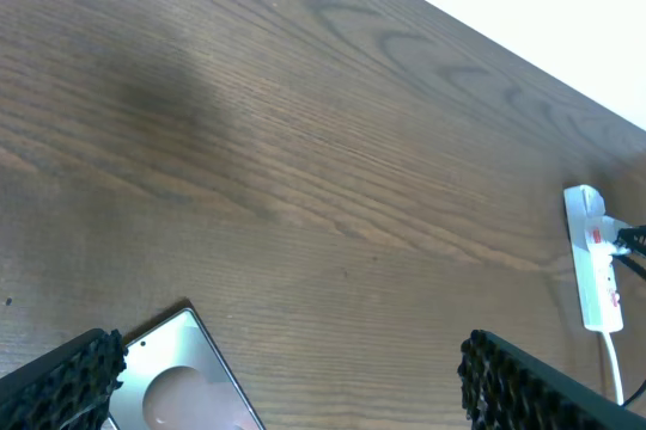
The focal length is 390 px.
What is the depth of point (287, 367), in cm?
31.4
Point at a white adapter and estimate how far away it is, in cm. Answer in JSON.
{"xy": [593, 227], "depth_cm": 52.4}
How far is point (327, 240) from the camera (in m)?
0.359
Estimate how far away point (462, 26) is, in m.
0.553
